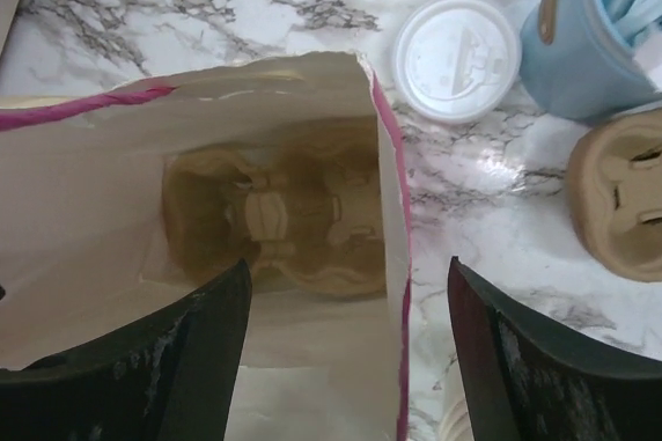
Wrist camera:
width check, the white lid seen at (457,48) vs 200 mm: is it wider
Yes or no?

No

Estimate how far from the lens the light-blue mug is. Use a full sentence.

The distance between the lens and the light-blue mug is 260 mm.

